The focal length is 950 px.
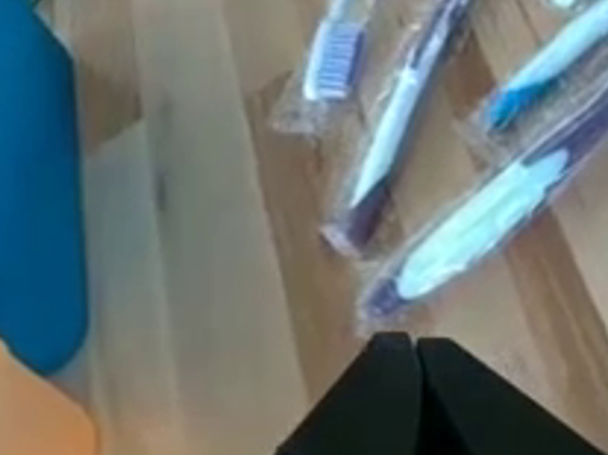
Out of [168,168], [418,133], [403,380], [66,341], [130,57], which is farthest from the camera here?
[130,57]

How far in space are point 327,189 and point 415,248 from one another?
4.4 centimetres

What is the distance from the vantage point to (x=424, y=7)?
0.33m

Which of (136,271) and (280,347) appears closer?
(280,347)

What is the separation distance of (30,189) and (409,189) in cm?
13.8

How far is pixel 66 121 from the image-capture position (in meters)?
0.39

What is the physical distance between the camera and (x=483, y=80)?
304 millimetres

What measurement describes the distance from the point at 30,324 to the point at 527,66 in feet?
0.60

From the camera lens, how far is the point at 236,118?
35.6 centimetres

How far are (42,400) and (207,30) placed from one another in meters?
0.17

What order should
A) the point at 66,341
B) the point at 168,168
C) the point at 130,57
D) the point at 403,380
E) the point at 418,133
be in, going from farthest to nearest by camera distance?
the point at 130,57, the point at 168,168, the point at 66,341, the point at 418,133, the point at 403,380

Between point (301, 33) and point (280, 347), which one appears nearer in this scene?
point (280, 347)

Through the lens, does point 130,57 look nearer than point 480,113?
No

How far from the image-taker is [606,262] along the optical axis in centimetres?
25.3

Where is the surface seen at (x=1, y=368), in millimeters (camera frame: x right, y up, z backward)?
(-89, -42, -282)

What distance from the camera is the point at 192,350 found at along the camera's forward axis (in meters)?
0.32

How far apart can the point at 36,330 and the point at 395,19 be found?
0.16 metres

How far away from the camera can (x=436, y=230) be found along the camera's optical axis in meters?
0.28

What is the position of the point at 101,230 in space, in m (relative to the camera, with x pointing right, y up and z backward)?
(-0.077, -0.001, -0.366)

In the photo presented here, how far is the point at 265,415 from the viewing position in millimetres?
288

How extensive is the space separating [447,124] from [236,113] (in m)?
0.09

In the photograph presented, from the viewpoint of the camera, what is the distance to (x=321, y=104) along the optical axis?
1.104ft

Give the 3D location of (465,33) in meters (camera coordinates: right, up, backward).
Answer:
(0.054, 0.065, -0.317)
